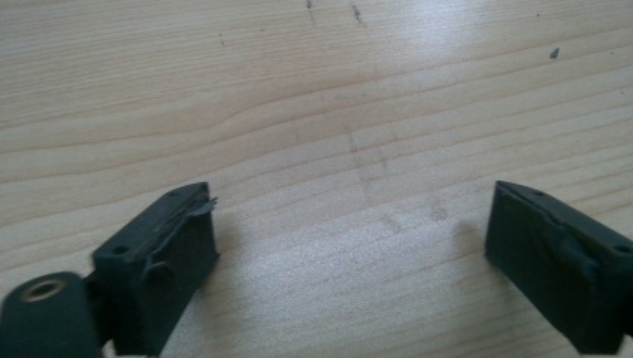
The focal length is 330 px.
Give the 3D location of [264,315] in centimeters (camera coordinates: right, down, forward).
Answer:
(-1.5, 4.1, 9.6)

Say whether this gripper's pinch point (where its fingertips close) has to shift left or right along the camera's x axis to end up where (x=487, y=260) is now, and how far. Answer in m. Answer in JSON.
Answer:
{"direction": "right", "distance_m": 0.045}

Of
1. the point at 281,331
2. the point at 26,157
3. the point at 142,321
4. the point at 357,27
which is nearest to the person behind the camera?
the point at 142,321

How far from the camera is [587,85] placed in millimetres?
133

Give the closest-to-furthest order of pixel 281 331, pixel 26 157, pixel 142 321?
1. pixel 142 321
2. pixel 281 331
3. pixel 26 157

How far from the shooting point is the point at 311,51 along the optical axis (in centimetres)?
14.1

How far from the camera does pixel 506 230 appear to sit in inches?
3.26

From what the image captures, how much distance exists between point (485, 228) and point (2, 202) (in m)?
0.16

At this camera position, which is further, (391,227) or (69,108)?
(69,108)

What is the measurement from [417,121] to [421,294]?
0.210 feet

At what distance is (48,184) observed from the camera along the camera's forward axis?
0.11 m

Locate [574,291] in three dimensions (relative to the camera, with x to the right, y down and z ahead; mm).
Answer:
(51, 22, 64)

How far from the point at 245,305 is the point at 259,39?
11.1cm

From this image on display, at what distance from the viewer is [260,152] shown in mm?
119

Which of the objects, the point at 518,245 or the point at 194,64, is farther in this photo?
the point at 194,64

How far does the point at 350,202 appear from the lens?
0.11 metres

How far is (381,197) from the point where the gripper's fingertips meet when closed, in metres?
0.01

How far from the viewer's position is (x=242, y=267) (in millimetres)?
102

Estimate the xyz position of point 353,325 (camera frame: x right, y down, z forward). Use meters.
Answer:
(0.011, 0.043, 0.095)

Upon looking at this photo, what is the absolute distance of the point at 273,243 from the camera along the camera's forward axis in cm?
10.5

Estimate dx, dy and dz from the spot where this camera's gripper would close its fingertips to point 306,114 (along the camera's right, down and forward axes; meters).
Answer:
(-0.014, -0.033, 0.014)

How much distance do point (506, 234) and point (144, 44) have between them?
15.9 cm

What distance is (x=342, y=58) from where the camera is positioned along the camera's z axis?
140 millimetres

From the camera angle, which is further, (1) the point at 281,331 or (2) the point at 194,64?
(2) the point at 194,64

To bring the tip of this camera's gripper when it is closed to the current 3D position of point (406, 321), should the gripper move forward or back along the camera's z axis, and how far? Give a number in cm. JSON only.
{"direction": "back", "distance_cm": 1.8}

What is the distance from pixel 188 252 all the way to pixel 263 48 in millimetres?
101

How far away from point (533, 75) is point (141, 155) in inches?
6.34
